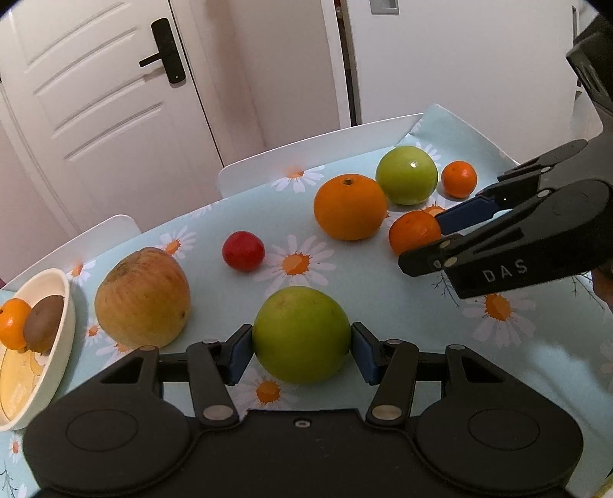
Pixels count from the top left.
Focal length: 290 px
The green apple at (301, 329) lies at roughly 12.5 centimetres from the camera.
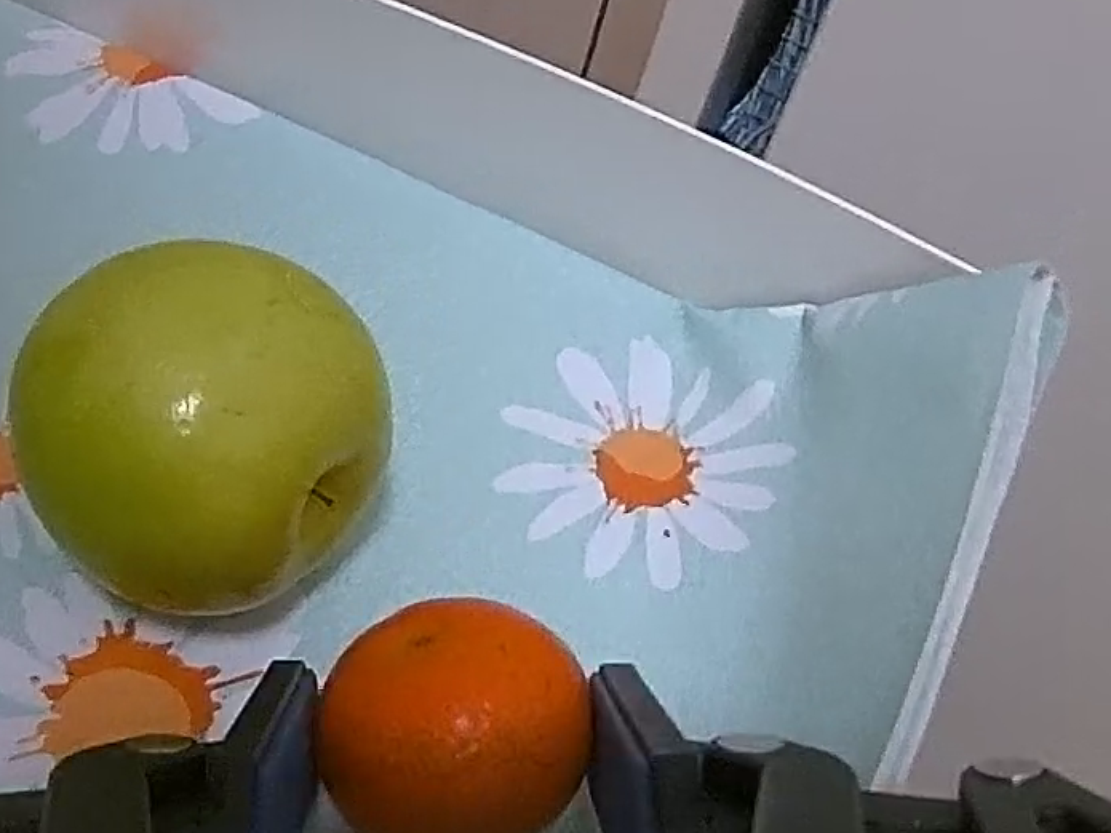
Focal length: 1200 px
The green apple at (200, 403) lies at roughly 15.3 centimetres from the camera.
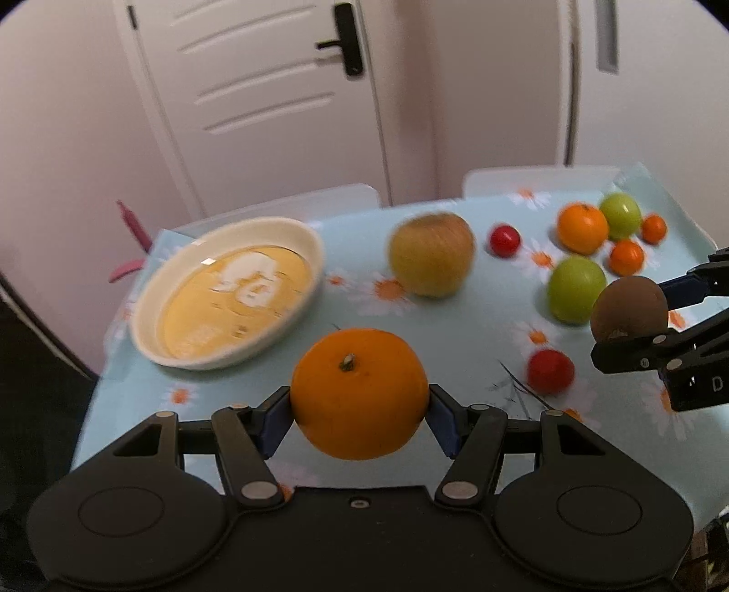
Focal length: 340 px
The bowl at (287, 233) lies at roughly 35.3 centimetres from the camera.
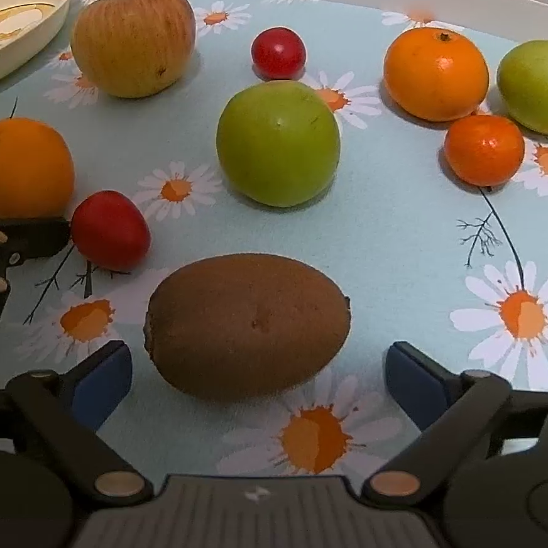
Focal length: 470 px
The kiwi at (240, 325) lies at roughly 13.5 centimetres from the camera.
